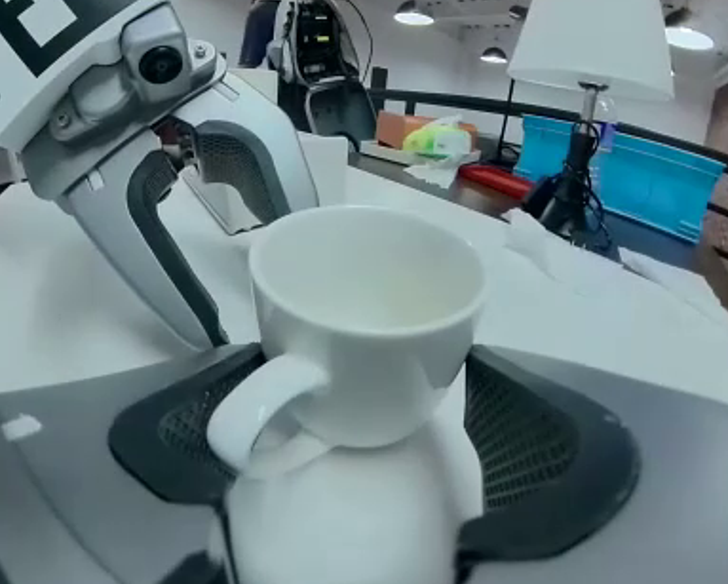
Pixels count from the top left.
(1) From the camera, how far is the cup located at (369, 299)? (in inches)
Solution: Approx. 4.7 inches.
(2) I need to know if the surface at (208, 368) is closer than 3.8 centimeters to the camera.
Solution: No.
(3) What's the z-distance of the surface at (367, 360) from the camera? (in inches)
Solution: Approx. 2.8 inches.
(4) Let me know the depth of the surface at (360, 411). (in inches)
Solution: Approx. 3.4 inches.
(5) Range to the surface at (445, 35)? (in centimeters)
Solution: Approx. 396.0 centimeters.
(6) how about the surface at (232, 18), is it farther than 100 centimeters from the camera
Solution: Yes.
